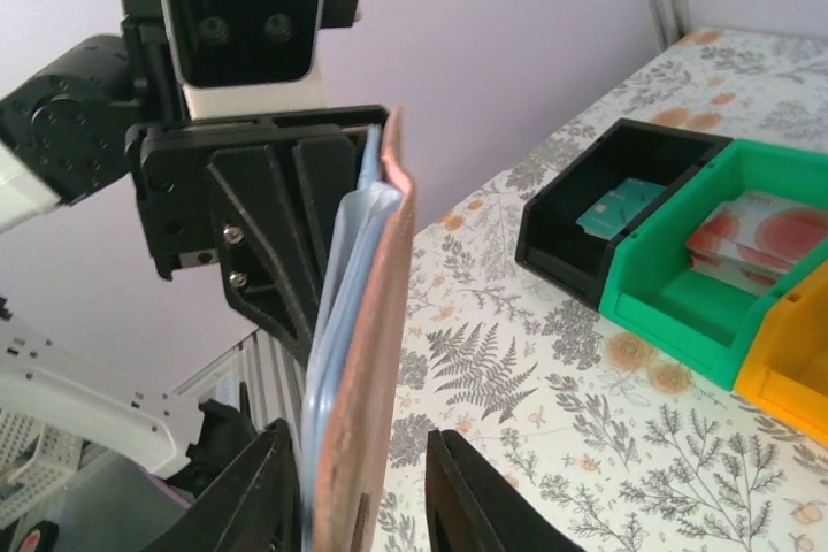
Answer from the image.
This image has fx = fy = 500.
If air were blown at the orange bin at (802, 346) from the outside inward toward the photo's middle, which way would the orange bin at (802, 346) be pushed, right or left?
left

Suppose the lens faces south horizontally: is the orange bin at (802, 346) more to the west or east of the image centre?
west

